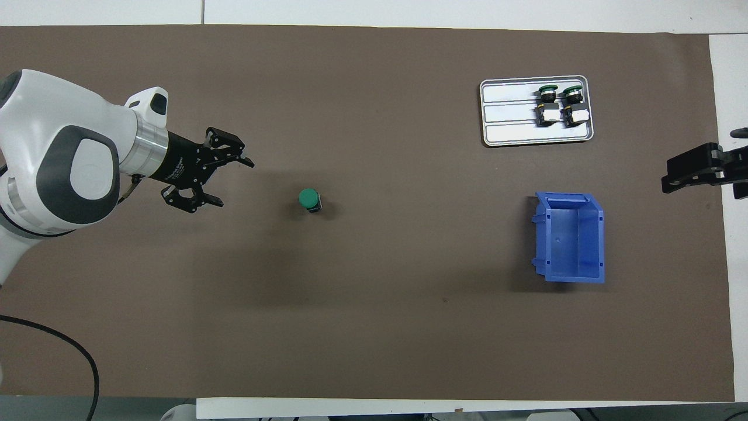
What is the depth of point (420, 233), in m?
0.849
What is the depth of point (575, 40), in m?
0.884
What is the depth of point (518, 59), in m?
0.885
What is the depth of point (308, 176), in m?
0.855
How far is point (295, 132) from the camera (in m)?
0.874
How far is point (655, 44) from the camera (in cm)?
88.1
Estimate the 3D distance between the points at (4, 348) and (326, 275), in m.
0.670
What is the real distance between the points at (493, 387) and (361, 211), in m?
0.453
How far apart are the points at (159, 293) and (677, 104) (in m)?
1.184
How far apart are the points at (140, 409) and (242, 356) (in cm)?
109.4
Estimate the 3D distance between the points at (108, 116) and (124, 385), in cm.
59.4
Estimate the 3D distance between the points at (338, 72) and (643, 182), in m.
0.700
